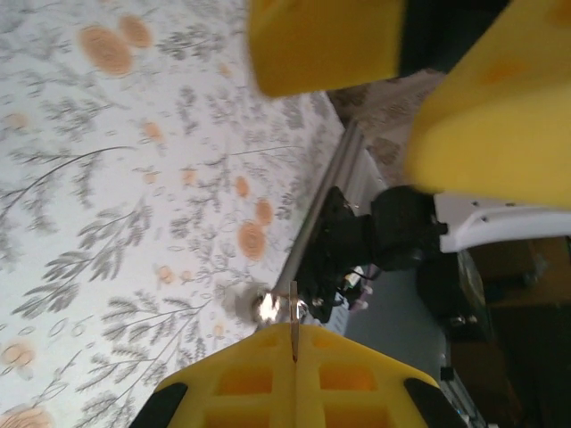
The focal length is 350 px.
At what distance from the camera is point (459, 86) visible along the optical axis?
0.163 feet

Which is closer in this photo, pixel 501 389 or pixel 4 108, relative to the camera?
pixel 4 108

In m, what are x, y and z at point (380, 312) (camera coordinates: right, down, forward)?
(0.149, 0.159, 0.562)

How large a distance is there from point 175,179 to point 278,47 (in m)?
0.233

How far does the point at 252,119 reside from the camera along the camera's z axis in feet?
1.318

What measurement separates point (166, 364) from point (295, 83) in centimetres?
22.9

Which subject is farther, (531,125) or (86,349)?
(86,349)

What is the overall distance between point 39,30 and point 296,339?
10.62 inches

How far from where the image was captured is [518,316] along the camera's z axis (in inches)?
157.49

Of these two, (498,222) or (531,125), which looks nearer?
(531,125)

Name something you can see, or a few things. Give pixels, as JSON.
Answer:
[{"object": "shiny ring", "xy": [268, 308]}, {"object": "key", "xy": [293, 308]}]

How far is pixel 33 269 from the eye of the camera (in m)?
0.194

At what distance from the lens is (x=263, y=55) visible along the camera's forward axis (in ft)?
0.250

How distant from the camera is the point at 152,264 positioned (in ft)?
0.837

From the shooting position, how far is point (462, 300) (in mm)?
706

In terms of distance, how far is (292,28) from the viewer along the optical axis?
7.7 centimetres

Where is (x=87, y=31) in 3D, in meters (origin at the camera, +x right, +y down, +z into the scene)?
(-0.150, -0.137, 0.257)

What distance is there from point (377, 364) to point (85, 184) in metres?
0.227
